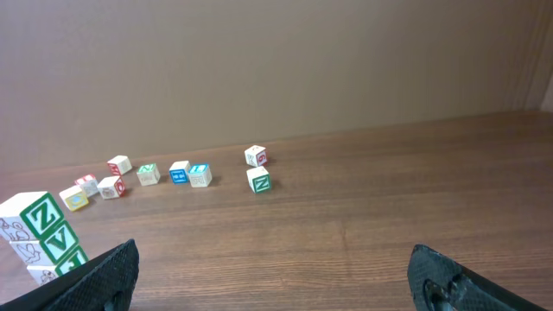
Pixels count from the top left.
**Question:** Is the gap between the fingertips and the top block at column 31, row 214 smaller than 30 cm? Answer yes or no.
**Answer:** yes

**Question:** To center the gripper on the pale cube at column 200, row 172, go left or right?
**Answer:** left

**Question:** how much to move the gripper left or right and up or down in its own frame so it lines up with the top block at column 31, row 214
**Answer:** left: 19.6 cm and down: 6.5 cm

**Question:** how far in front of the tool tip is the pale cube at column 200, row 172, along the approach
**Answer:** ~35.6 cm

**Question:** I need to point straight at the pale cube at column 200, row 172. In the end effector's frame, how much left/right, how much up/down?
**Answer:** left: 12.9 cm and down: 15.8 cm

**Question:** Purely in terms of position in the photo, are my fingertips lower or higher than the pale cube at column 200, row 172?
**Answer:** lower

